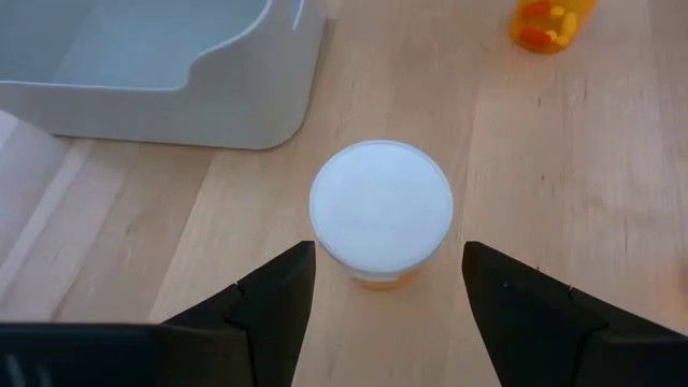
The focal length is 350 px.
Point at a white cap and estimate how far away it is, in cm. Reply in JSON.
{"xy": [381, 189], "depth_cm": 10.4}
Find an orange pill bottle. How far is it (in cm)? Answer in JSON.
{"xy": [548, 20], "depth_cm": 18.8}
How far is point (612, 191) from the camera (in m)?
0.169
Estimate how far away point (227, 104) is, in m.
0.153
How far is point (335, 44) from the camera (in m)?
0.220
